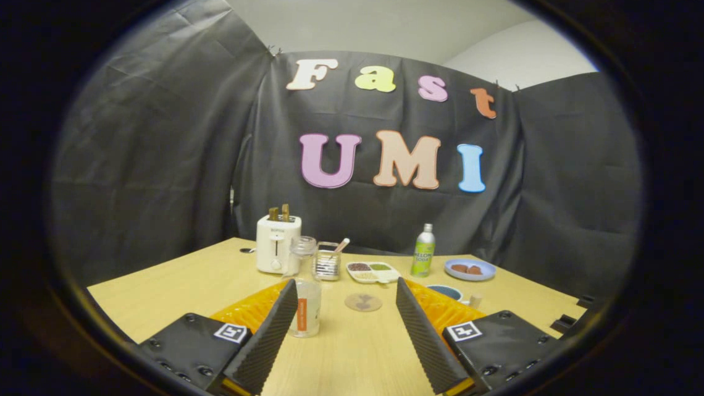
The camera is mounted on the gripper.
I want the one farther from the camera, the white toaster near 277,243 or the blue plate near 470,269.
The blue plate
How much farther away does the green bottle near 423,251 sit than the round brownish coaster near 363,301?
Roughly 170 millimetres
Checking: how far is the divided snack tray near 372,271 from my camera right now?
Roughly 567 millimetres
Is the camera more than 400 millimetres away from pixel 231,205?
Yes
What's the camera depth reading for pixel 522,238?
Roughly 903 millimetres
